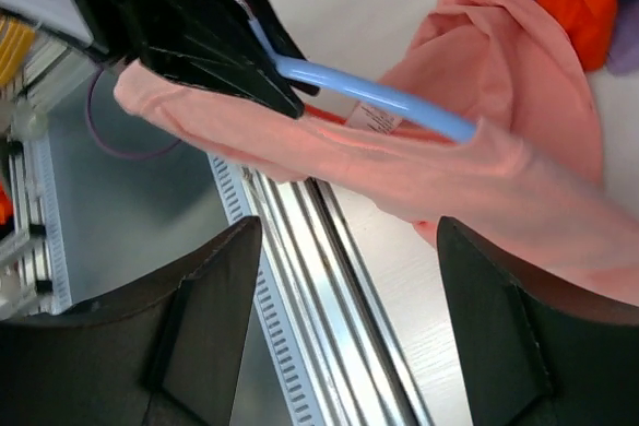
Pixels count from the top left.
Prompt: Give the distance from the end effector fingertips to the fabric near (492, 175). I need it in millimeters. Roughly is fine.
Response: Distance is 84 mm.

